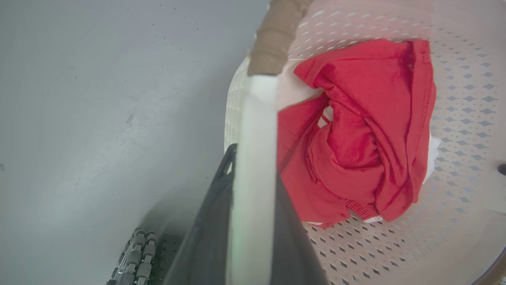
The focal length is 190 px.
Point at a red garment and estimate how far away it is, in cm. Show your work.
Pixel: (352, 163)
Opposite edges: (355, 212), (357, 44)
Span in pixels = sqrt((357 - 355)^2 + (212 - 44)^2) = 168 px
Real span ≈ 19.4 cm
Depth = focal length * real span / span in pixels = 190 * 19.4 / 168 = 21.9 cm
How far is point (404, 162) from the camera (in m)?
0.205
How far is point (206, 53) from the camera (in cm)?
40.2
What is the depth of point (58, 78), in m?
0.339
